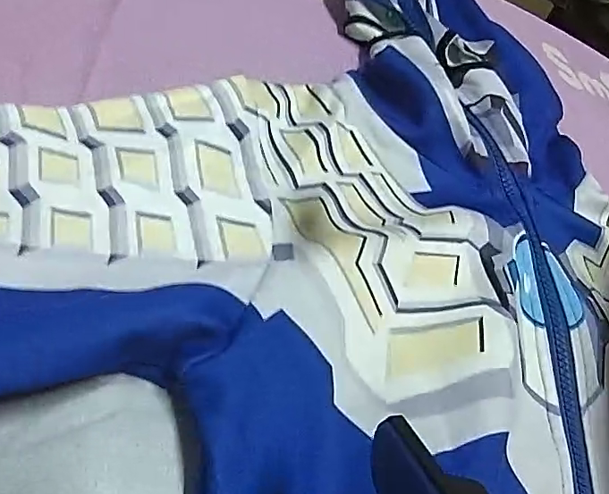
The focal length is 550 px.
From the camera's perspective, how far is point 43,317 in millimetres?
142

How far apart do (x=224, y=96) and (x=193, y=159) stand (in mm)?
49

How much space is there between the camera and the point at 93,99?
23.8 cm

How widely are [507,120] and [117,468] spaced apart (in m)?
0.30

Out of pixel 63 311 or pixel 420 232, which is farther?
pixel 420 232

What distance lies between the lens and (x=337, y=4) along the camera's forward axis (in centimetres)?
41.2

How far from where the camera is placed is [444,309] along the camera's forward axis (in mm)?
206

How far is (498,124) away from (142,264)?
0.24 meters

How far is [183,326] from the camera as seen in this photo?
0.515 feet

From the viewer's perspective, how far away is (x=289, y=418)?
0.15 m

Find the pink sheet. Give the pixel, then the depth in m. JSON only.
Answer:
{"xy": [38, 24], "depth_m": 0.265}

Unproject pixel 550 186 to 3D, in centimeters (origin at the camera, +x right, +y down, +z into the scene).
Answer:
(15.3, -3.8, 31.5)

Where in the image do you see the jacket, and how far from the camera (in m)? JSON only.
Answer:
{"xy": [260, 239], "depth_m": 0.203}

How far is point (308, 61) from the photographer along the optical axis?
336 mm

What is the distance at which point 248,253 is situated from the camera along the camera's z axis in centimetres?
19.6

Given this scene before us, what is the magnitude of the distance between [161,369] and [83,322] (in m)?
0.03

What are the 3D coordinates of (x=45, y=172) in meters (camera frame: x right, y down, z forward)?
(-0.094, -0.029, 0.186)

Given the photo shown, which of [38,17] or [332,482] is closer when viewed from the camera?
[332,482]
